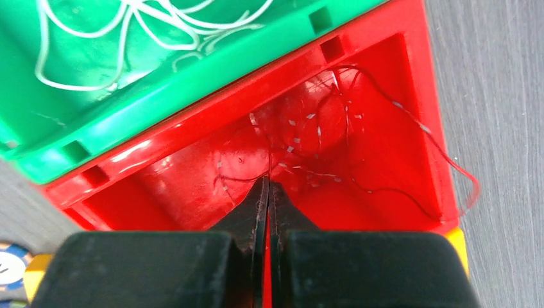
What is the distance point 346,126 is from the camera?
192mm

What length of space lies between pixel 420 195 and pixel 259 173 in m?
0.100

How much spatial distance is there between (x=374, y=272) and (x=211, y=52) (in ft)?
0.255

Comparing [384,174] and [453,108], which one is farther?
[453,108]

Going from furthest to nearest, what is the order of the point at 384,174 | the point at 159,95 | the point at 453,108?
1. the point at 453,108
2. the point at 384,174
3. the point at 159,95

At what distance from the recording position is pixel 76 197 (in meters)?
0.092

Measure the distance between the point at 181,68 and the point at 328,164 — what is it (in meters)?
0.138

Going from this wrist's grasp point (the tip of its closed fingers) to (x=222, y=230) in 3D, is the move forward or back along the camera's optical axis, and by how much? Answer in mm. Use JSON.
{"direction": "back", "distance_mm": 69}

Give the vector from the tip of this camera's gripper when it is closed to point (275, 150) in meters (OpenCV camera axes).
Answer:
(0.004, -0.020, 0.039)

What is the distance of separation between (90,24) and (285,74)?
111 millimetres

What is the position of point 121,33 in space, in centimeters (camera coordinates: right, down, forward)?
(-7.7, -6.2, 14.0)

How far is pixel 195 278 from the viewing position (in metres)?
0.031

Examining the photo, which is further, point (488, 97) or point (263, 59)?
point (488, 97)

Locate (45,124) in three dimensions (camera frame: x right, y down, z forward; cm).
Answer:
(-10.4, -1.4, 12.5)

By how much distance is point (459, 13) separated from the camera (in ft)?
0.596

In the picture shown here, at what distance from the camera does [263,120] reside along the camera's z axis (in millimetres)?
177

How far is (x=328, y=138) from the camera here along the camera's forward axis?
0.635 ft

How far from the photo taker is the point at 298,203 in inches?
7.98

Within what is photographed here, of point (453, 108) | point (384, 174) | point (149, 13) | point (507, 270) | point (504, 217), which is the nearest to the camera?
point (149, 13)

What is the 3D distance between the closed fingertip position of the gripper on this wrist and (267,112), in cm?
5.1

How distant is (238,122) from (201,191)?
0.055 metres

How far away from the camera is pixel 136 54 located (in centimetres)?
14.5

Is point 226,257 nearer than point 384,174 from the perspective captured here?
Yes

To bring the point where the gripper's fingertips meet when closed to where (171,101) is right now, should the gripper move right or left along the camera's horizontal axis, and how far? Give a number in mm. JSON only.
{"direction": "left", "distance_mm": 29}

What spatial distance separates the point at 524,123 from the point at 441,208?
169mm

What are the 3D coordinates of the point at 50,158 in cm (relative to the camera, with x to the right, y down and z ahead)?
(-7.0, 0.1, 8.7)

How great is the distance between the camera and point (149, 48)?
14.5cm
